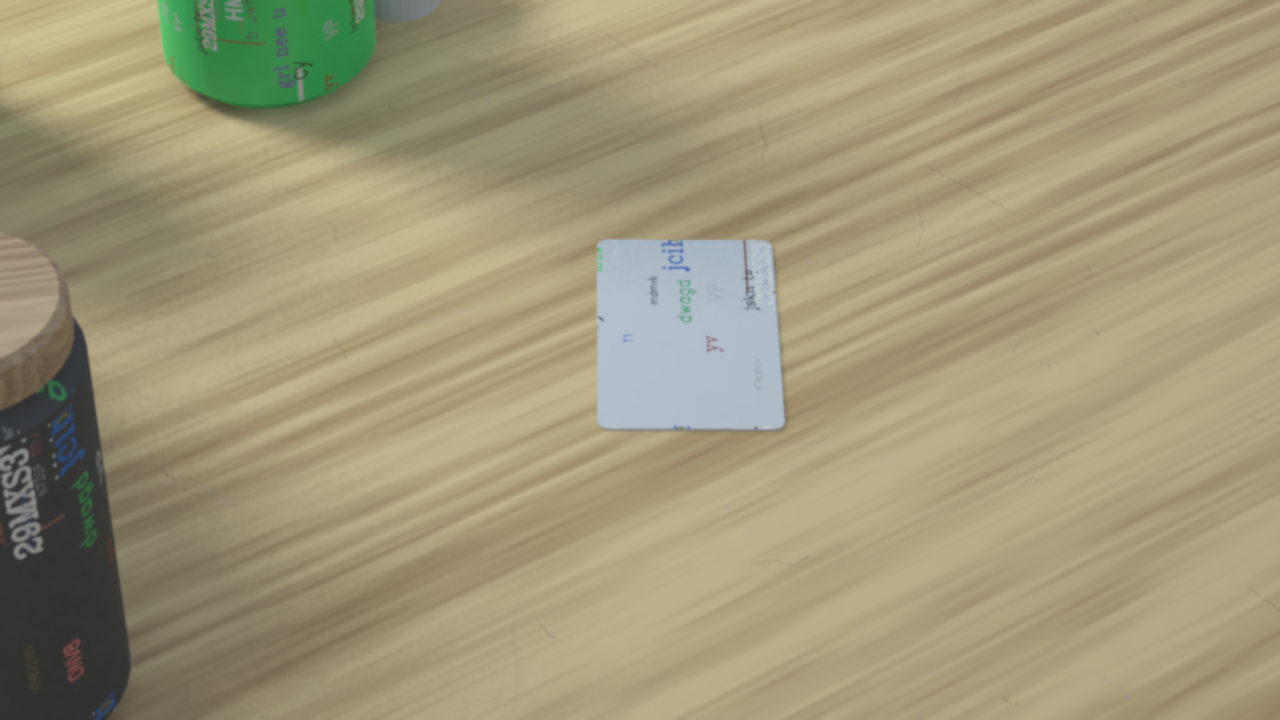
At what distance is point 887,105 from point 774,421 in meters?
0.161

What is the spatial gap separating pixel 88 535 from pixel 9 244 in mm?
74

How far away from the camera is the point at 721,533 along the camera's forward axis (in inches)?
32.67

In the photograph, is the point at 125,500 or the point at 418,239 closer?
the point at 125,500

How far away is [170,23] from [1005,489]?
1.034 ft

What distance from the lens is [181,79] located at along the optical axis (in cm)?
97.3

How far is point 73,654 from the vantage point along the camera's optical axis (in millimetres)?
743

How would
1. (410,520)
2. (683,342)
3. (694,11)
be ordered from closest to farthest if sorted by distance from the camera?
1. (410,520)
2. (683,342)
3. (694,11)

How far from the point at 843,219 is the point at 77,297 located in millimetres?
237

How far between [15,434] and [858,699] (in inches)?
9.22

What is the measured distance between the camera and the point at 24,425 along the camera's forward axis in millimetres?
690

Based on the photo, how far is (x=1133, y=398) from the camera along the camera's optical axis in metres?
0.875

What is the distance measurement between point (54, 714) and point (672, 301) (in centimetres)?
24.4

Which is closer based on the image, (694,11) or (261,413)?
(261,413)

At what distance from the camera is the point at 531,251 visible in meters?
0.921

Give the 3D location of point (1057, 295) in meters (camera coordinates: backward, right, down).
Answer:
(-0.909, 0.127, -0.020)

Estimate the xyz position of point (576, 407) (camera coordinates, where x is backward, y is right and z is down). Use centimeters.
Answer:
(-86.8, -1.8, 1.4)

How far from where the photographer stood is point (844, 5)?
102.3cm

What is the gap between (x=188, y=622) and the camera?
80.1 cm

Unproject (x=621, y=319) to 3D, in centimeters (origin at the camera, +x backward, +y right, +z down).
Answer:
(-89.6, -0.6, -1.2)

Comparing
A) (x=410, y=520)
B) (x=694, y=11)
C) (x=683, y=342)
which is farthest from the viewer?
(x=694, y=11)

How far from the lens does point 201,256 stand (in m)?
0.916
